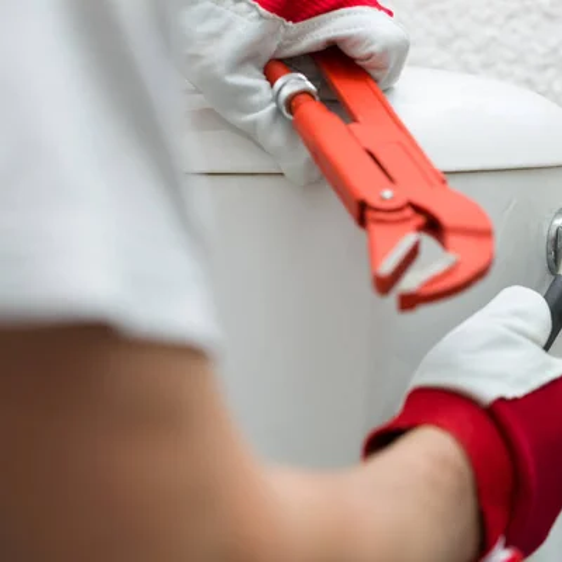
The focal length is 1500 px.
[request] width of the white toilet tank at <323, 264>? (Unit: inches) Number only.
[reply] 13.5
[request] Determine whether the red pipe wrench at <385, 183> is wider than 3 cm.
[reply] yep
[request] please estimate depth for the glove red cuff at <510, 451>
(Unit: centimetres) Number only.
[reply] 104.1
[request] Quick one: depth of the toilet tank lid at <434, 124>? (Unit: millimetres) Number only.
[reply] 1167
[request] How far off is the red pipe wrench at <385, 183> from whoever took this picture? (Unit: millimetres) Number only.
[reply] 1025
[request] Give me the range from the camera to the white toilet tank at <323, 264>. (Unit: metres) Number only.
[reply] 1.151
